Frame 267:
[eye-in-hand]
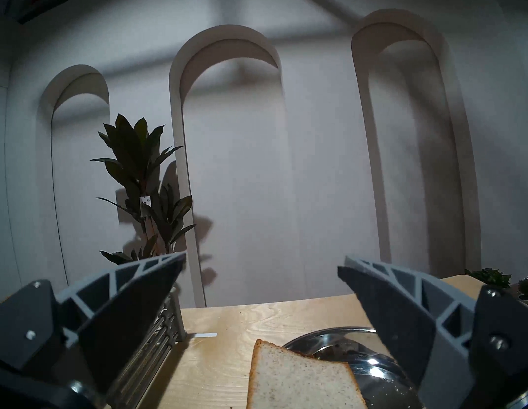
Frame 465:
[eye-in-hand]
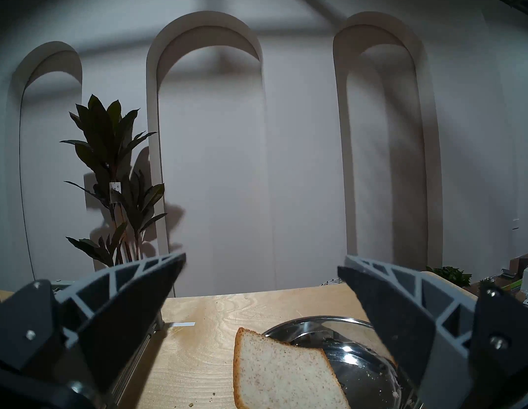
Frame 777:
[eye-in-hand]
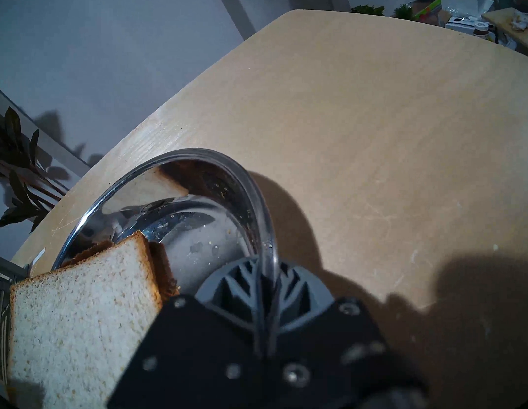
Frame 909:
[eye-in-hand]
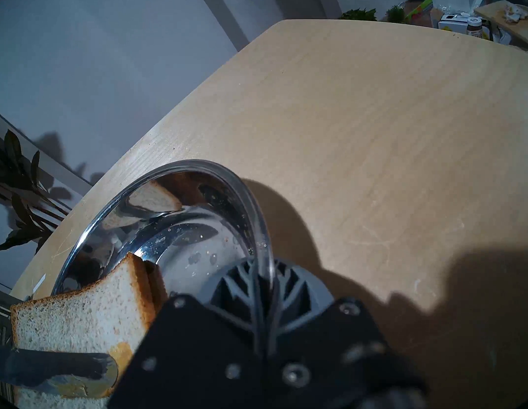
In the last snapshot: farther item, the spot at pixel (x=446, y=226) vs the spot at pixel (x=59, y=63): The spot at pixel (x=59, y=63).
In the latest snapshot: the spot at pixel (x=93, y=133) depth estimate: 136 centimetres.
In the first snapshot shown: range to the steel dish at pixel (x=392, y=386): 23 centimetres.
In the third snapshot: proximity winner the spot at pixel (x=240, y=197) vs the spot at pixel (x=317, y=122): The spot at pixel (x=240, y=197).
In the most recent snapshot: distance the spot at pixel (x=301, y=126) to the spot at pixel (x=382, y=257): 11 centimetres.
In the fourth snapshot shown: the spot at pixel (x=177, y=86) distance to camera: 129 centimetres.
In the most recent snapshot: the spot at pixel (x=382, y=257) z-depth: 11 centimetres.
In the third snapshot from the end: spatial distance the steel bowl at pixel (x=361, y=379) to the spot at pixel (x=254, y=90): 179 centimetres.
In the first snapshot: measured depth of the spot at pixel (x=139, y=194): 143 centimetres.
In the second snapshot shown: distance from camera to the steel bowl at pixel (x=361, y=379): 26 centimetres.
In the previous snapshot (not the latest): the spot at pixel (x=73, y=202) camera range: 32 centimetres.
